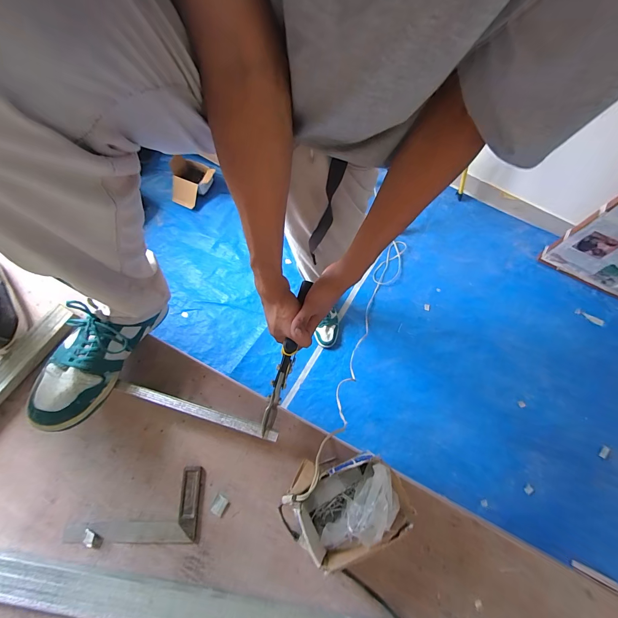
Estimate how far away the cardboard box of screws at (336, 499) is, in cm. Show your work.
Endpoints: (290, 535), (398, 476)
Physical size ≈ 17.3 cm
Size in pixels = √((398 - 290)² + (535 - 476)²) = 123 px
Focal length ≈ 310 px
Depth = focal length × physical size / size in pixels = 310 × 17.3 / 123 = 43.6 cm
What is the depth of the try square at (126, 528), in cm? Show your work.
Endpoints: (65, 530), (199, 523)
Physical size ≈ 20.6 cm
Size in pixels = √((199 - 65)² + (530 - 523)²) = 134 px
Depth = focal length × physical size / size in pixels = 310 × 20.6 / 134 = 47.7 cm
